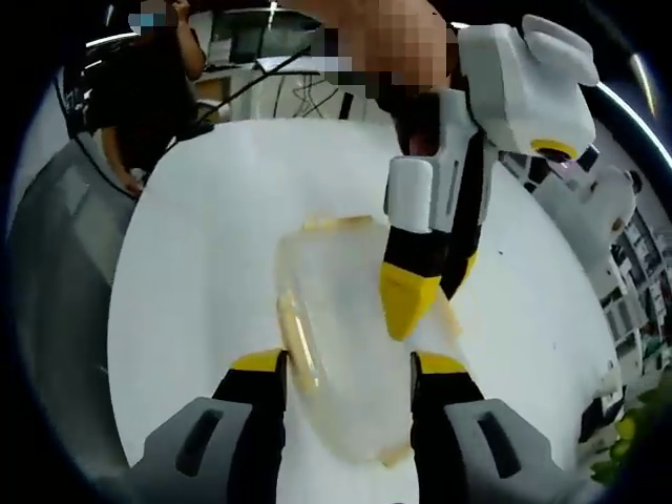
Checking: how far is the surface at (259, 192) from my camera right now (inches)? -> 11.4
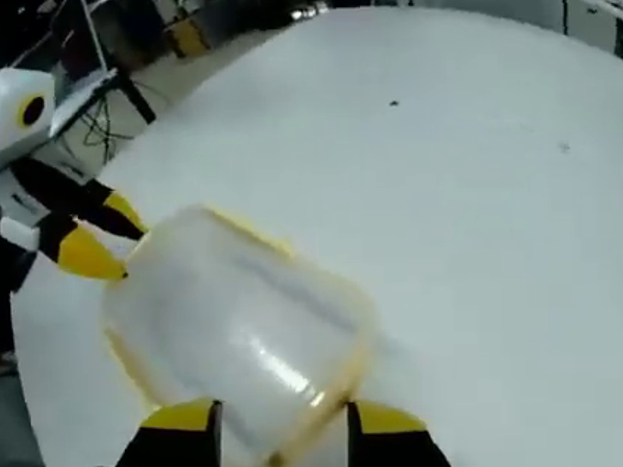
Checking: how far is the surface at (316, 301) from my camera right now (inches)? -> 8.2
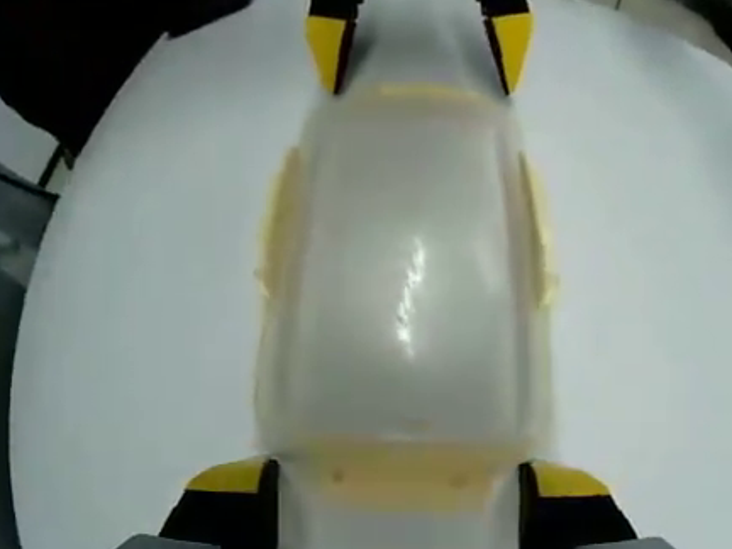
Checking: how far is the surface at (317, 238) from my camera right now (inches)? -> 6.1
